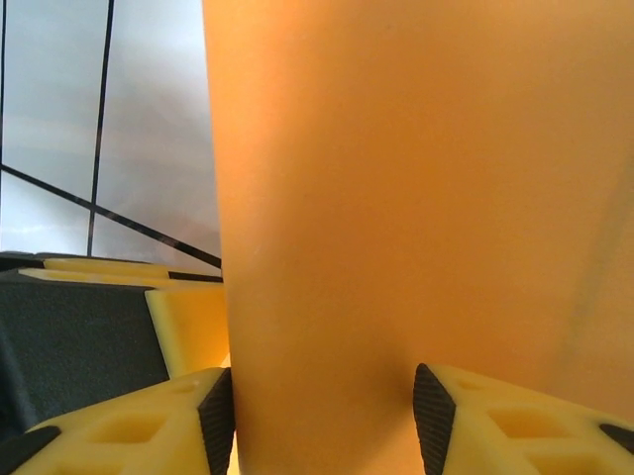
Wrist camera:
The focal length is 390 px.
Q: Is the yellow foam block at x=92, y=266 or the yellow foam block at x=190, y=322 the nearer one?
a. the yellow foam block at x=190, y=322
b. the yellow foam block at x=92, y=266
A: a
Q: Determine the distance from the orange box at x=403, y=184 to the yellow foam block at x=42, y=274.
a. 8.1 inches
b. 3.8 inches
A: b
